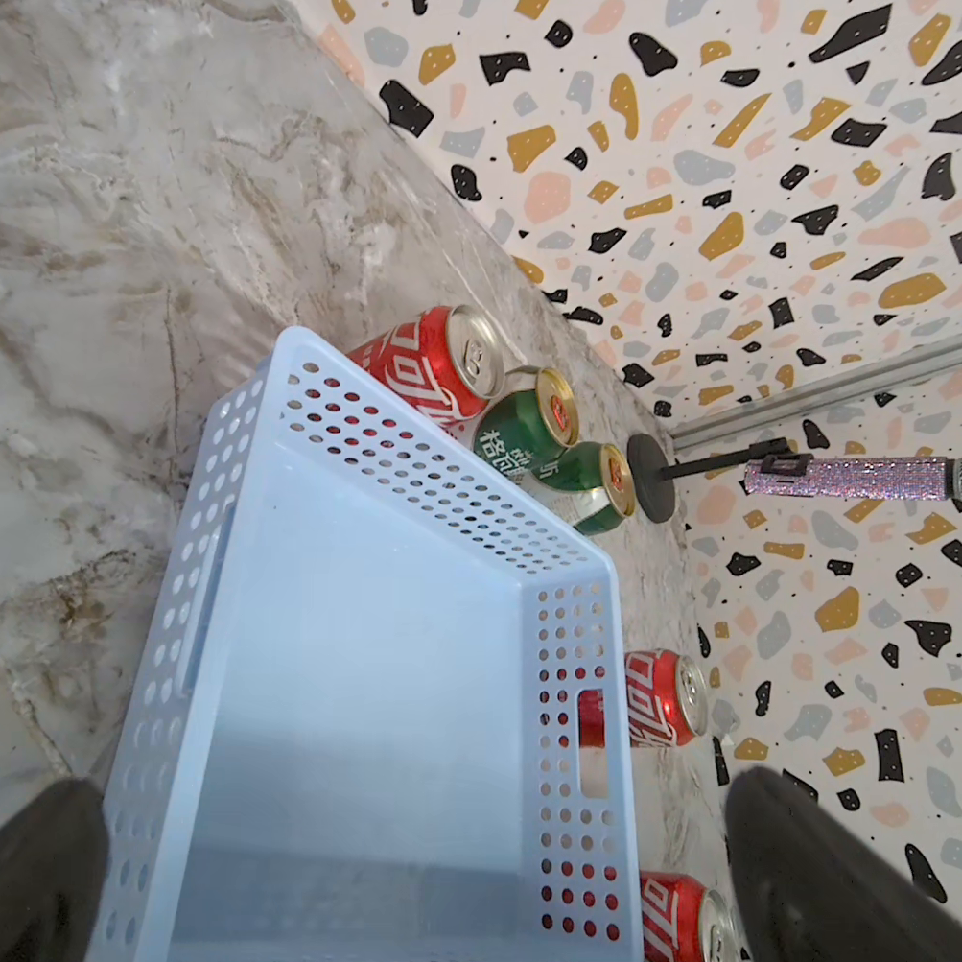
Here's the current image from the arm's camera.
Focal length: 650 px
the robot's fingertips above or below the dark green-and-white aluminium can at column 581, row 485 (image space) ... Below
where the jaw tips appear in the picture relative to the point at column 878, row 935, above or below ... Above
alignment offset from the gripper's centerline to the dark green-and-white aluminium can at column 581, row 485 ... Right: 11.8 centimeters; down: 14.2 centimeters
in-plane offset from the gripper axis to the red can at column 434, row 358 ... Right: 1.2 centimeters; down: 3.1 centimeters
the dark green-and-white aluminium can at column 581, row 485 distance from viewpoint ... 45.0 centimeters
